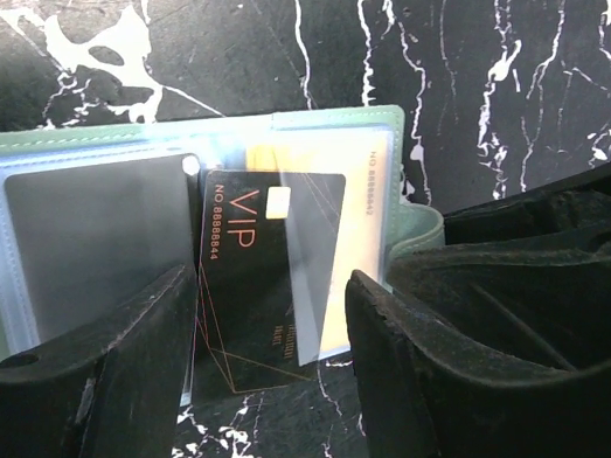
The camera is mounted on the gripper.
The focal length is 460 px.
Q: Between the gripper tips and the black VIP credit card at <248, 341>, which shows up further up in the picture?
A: the gripper tips
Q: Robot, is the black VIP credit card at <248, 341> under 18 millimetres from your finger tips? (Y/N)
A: N
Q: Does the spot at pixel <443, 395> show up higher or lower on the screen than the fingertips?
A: lower
